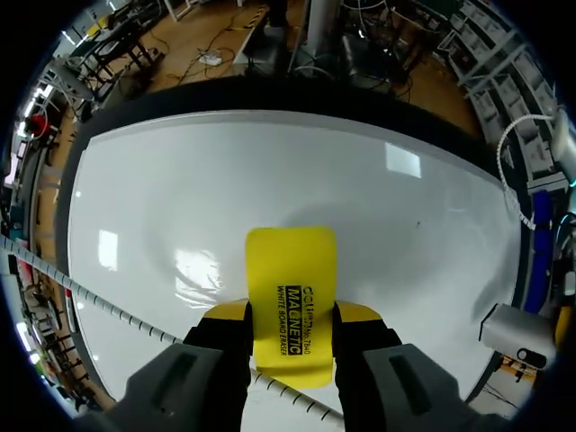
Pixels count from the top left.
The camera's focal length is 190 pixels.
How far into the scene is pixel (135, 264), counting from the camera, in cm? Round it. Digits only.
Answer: 15
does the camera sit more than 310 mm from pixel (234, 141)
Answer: nope
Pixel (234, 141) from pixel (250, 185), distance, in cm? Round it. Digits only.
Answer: 5
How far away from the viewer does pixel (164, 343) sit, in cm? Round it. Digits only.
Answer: 14
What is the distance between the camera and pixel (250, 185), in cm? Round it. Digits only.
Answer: 16
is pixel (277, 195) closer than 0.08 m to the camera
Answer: nope
